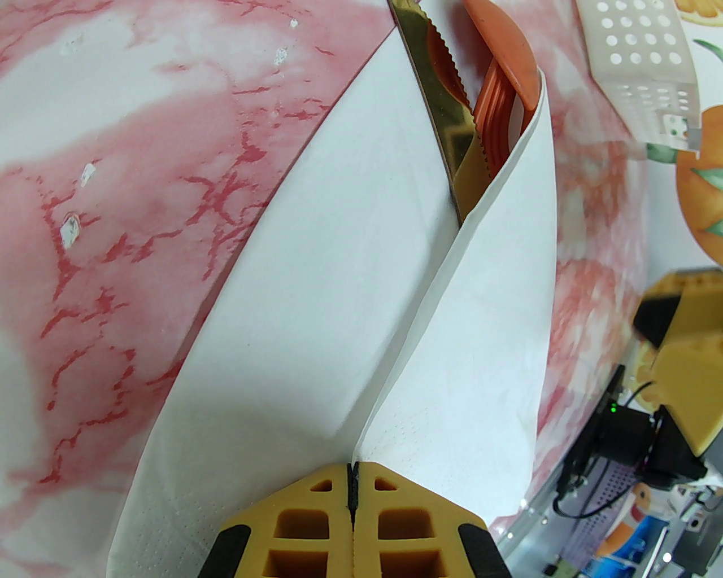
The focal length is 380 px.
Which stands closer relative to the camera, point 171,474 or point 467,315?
point 171,474

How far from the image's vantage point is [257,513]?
0.06 metres

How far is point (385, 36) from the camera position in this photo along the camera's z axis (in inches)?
3.08

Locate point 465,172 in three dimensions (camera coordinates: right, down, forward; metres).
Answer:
(0.032, -0.033, 0.101)

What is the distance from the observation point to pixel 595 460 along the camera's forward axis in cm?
33.0

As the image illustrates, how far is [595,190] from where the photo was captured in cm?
19.6

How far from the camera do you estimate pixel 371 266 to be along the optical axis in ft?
0.29

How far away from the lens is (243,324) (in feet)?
0.23

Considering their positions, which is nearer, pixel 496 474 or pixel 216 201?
pixel 216 201

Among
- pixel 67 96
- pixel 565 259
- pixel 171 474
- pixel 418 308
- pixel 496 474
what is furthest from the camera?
pixel 565 259

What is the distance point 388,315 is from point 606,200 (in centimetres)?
22.6

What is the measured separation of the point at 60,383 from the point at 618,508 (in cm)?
83.9

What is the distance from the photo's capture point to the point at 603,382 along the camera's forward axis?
1.034 feet

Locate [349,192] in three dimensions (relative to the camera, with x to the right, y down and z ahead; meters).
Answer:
(-0.001, -0.021, 0.080)

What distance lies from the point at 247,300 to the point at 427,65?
7.5 cm

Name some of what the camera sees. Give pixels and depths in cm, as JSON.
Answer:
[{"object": "olive-brown knife", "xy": [445, 113], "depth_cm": 9.3}, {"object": "orange spoon", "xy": [502, 51], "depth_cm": 9.0}, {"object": "paper napkin", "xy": [316, 316], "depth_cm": 8.0}, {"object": "orange fork", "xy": [497, 129], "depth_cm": 10.5}]

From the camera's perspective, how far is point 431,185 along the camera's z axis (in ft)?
0.31

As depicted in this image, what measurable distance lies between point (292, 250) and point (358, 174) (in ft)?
0.07
